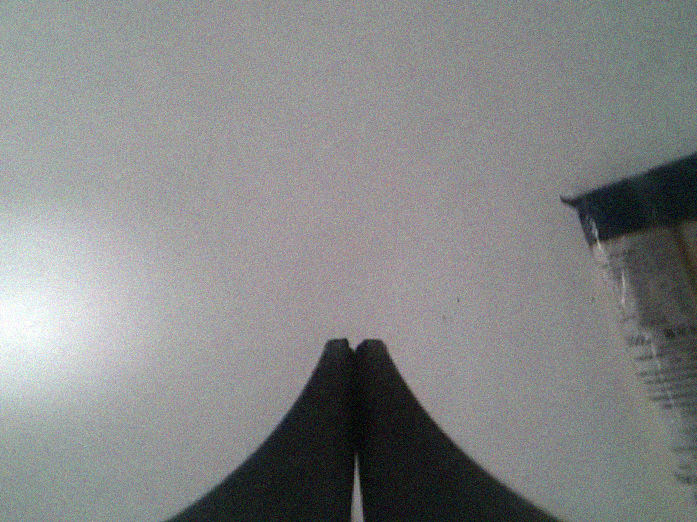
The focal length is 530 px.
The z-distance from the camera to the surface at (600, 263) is 31.2 cm.
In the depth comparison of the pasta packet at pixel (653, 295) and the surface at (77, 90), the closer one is the pasta packet at pixel (653, 295).
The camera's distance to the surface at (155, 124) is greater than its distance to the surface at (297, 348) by 11.3 cm.
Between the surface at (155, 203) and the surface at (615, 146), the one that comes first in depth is the surface at (615, 146).
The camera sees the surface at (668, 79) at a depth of 32.8 cm.
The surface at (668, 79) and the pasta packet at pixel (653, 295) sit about 13.5 cm from each other.
